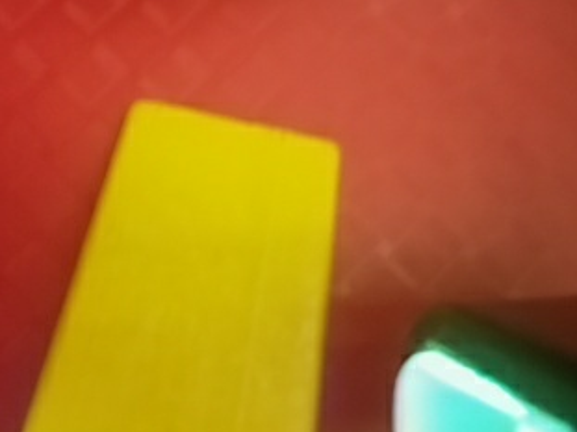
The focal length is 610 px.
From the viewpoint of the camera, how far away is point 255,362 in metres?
0.065

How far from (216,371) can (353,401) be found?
25 millimetres

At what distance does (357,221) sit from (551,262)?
2.8cm

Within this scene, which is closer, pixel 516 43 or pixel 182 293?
pixel 182 293

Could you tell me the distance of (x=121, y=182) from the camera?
0.070 meters

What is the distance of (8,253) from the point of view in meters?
0.076

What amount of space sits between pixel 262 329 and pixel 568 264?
0.048 metres

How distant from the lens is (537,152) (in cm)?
9.2

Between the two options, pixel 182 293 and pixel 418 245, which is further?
pixel 418 245

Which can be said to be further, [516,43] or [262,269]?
[516,43]

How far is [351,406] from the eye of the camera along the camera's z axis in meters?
0.082

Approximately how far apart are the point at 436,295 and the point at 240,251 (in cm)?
3.0

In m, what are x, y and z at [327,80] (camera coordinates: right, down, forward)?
(0.006, -0.019, 0.087)

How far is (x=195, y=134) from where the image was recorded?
77mm

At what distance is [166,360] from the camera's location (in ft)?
0.205

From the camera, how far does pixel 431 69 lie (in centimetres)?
9.0

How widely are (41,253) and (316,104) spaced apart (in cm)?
4.2

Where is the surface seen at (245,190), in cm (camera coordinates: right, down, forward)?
(-0.5, -0.3, 7.5)

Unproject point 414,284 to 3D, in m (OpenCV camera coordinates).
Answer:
(0.017, 0.009, 0.086)

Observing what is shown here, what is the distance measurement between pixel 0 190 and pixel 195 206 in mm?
28

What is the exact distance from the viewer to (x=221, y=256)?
2.74 inches
